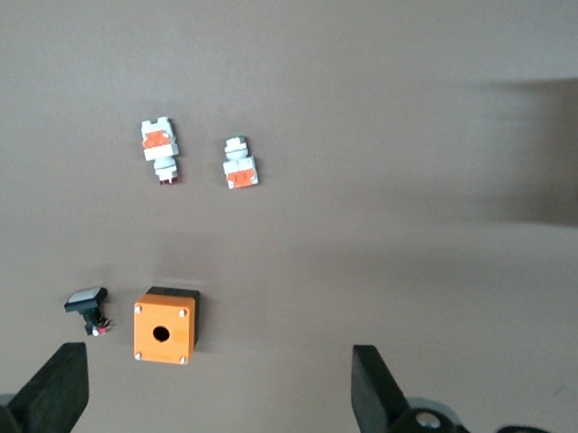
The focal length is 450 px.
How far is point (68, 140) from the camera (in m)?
0.605
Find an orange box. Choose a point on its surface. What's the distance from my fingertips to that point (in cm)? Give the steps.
Where the fingertips would meet: at (219, 370), depth ≈ 16.4 cm
Orange box: at (165, 325), depth ≈ 56.5 cm
Forward = object depth - fingertip depth = 56.5 - 16.4 = 40.1 cm
Right of the fingertips ≈ -9.4 cm
Down from the fingertips ≈ 9.6 cm
Distance = sqrt(forward^2 + right^2 + down^2) = sqrt(40.1^2 + (-9.4)^2 + 9.6^2) = 42.3 cm
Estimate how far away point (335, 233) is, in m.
0.587
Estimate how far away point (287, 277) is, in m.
0.603
